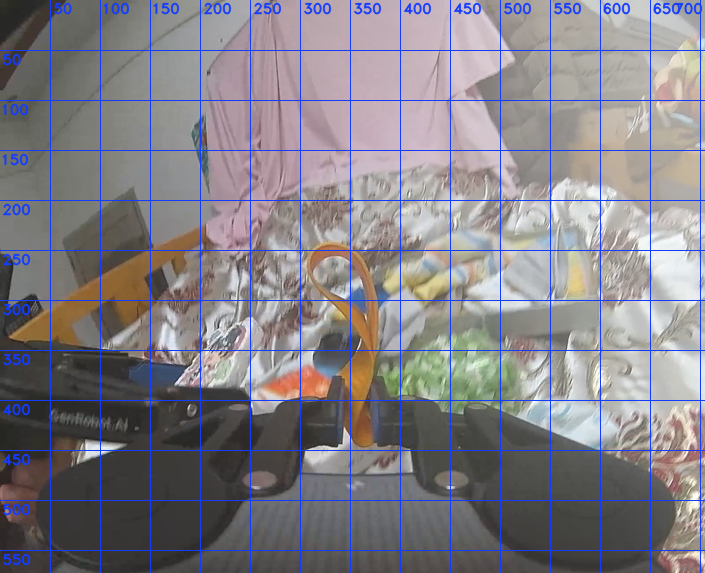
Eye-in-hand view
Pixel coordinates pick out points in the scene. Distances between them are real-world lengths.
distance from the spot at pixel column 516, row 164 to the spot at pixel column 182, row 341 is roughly 857mm
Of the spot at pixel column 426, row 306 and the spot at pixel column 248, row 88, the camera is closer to the spot at pixel column 426, row 306.
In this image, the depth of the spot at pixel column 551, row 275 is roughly 309mm.
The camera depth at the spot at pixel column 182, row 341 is 478mm.
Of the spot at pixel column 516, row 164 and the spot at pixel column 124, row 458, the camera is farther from the spot at pixel column 516, row 164.
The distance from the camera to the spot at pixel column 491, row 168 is 742mm.
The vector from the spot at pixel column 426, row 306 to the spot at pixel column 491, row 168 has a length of 570mm.
